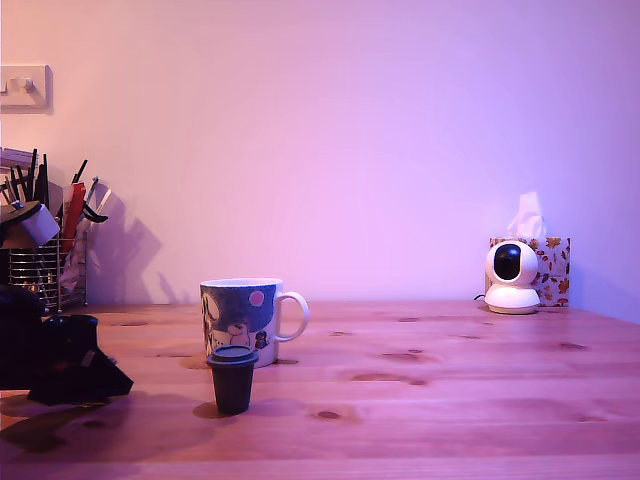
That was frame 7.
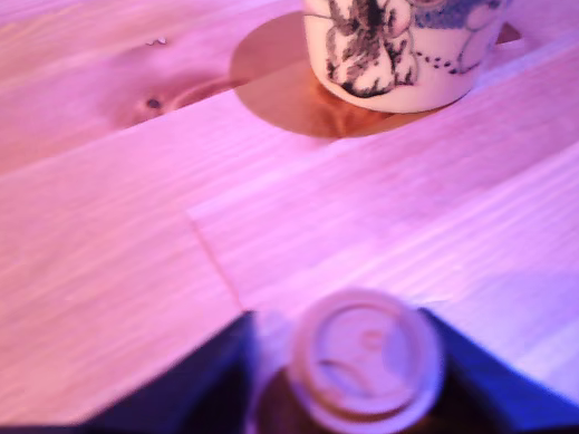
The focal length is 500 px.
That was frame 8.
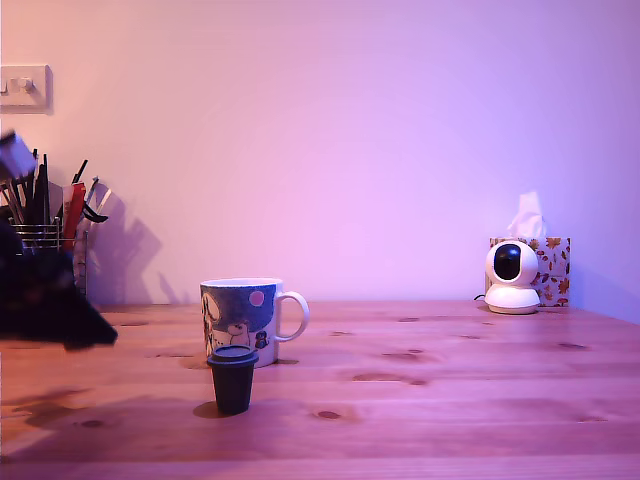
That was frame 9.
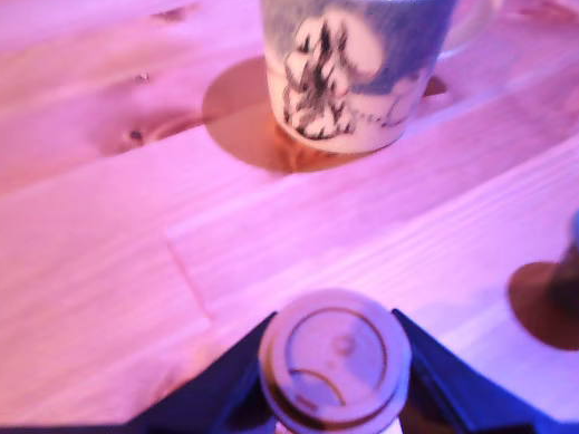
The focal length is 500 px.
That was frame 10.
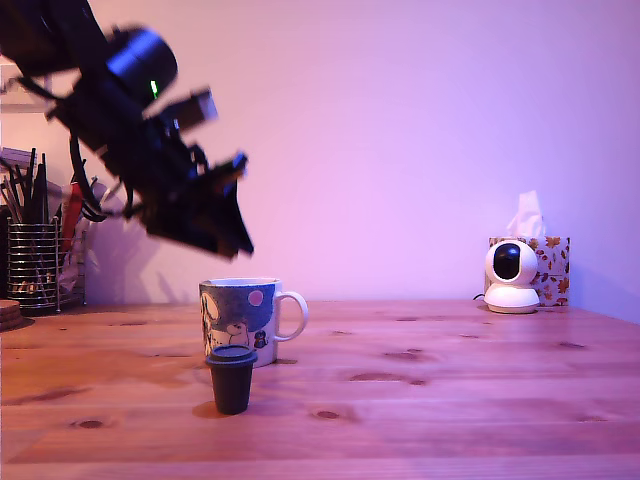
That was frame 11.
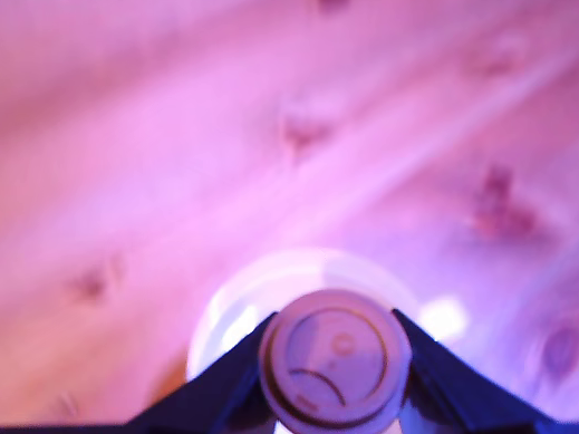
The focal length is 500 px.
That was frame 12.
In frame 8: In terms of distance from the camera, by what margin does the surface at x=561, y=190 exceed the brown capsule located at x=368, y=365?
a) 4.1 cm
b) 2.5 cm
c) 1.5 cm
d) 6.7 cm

d

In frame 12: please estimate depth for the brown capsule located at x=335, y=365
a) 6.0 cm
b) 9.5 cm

b

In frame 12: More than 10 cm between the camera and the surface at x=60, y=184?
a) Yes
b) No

a

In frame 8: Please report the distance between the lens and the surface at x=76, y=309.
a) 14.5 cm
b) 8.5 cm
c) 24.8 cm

a

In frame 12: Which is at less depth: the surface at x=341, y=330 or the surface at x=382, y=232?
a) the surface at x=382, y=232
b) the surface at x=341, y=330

b

